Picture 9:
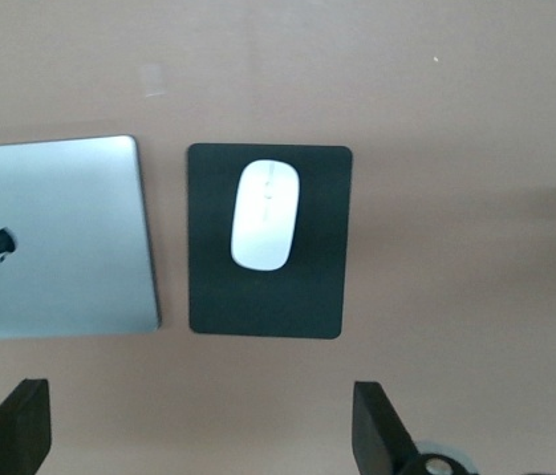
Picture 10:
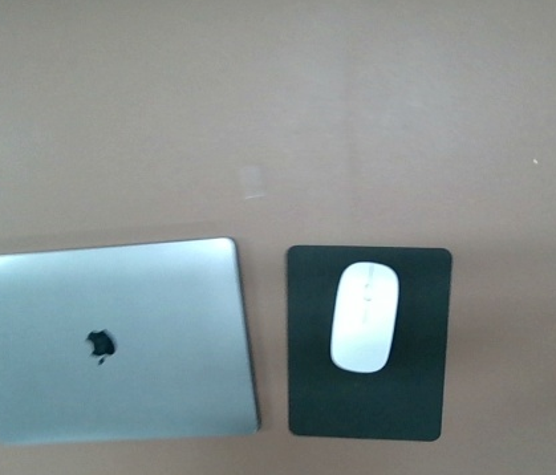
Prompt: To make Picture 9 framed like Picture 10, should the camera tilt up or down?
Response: up

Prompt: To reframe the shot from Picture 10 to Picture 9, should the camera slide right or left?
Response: right

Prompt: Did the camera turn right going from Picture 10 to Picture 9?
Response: yes

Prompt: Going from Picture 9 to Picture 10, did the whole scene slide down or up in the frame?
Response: down

